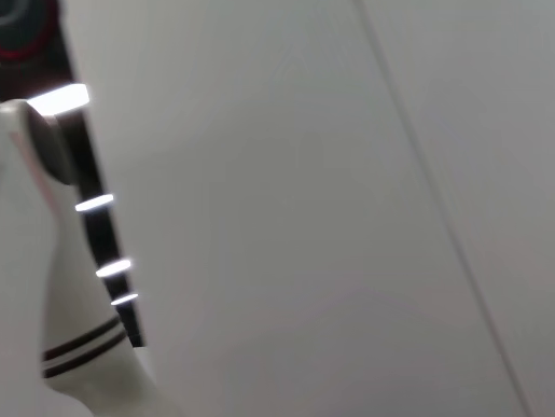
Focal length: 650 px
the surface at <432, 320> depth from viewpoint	0.748 m
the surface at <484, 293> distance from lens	0.753 m
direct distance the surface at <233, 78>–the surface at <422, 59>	0.243 m
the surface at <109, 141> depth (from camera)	0.830 m
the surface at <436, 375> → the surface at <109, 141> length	0.485 m
